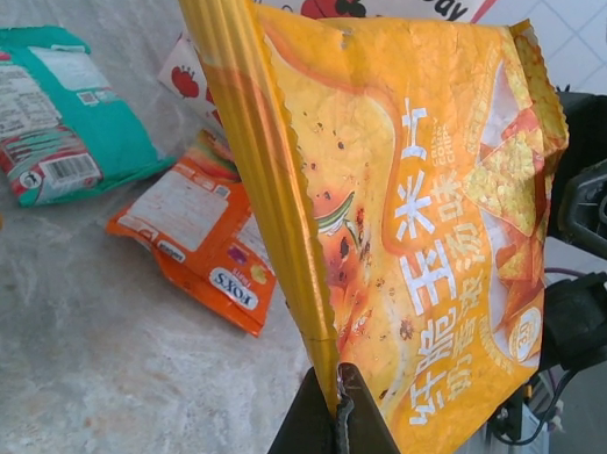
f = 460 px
Question: What's the camera's distance to the orange packet at [200, 231], in cm? Roughly is fine. Say it as you would aloud.
Answer: thirty-six centimetres

Question: Which sits further from the lens, point [13, 315] or point [598, 442]?
Answer: point [598, 442]

Question: How far does the camera sit from point [363, 420], in cm? Roughly is fine. Say it as you would aloud.
Answer: seven centimetres

Question: Which object has the greater depth, point [41, 381] or point [404, 188]?
Answer: point [41, 381]

Question: I'm checking: point [281, 402] further than 44 centimetres from the camera?
Answer: no

Question: Give the depth of point [8, 437] relative to the camera. (in cm) Roughly is fine. Say it as you would aloud.
Answer: twenty-four centimetres

Question: Work out how far the orange packet at [200, 231] is from point [13, 315]. (in cm) Roughly is fine. Say it as you would aloud.
Answer: thirteen centimetres

